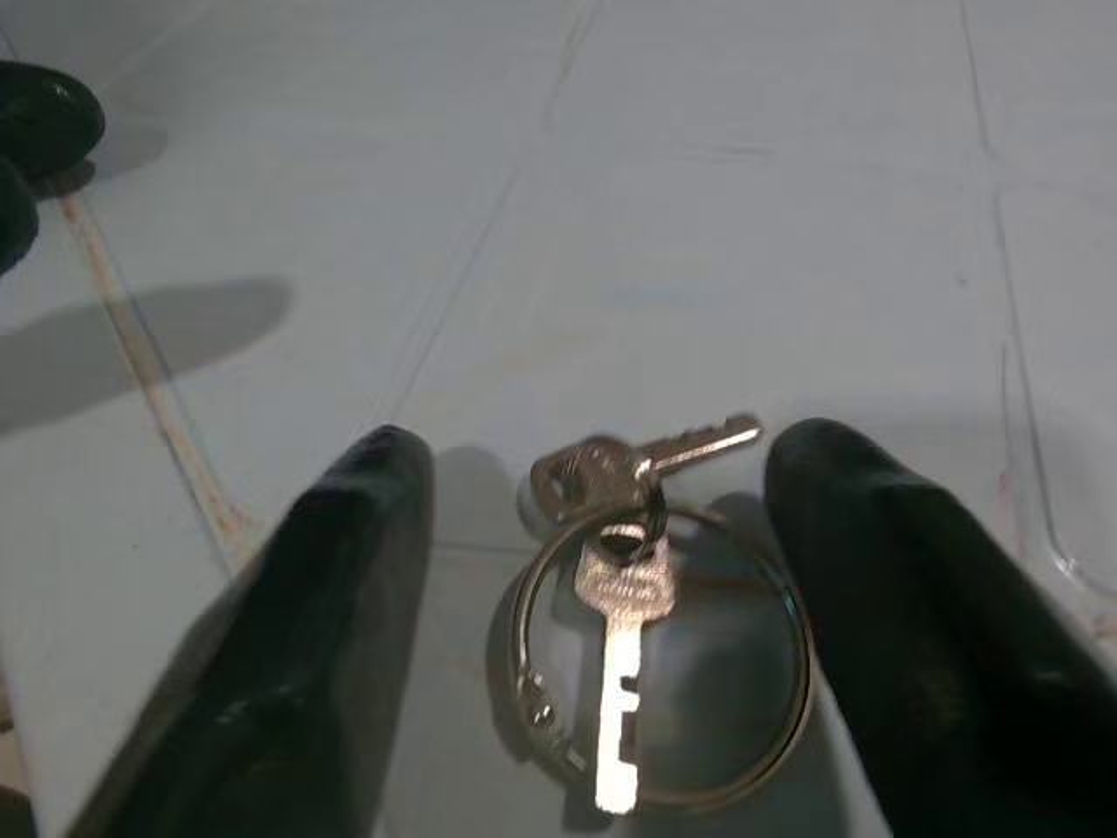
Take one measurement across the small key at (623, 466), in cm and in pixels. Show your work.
Physical size ≈ 4.2 cm
Endpoints: (531, 491), (762, 430)
Apparent size = √((762 − 531)² + (491 − 430)²) = 239 px
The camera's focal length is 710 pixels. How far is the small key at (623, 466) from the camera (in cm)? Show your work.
Depth = focal length × physical size ÷ apparent size = 710 × 4.2 ÷ 239 = 12.5 cm
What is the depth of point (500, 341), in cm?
13.5
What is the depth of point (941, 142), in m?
0.178
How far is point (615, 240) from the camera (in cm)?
15.3
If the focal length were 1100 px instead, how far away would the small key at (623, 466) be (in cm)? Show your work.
Depth = focal length × physical size ÷ apparent size = 1100 × 4.2 ÷ 239 = 19.3 cm
